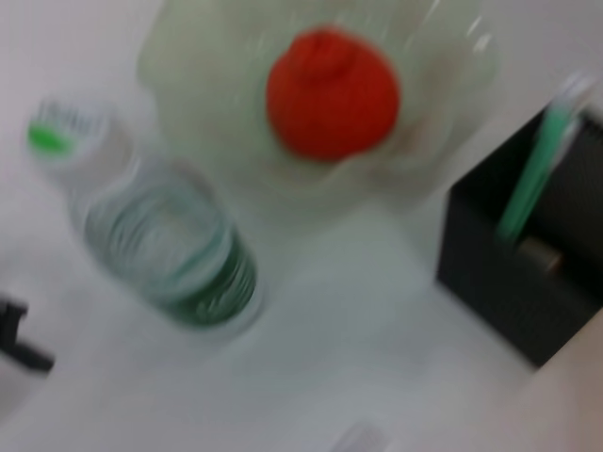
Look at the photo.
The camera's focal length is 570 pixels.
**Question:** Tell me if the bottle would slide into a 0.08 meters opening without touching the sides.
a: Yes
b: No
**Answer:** a

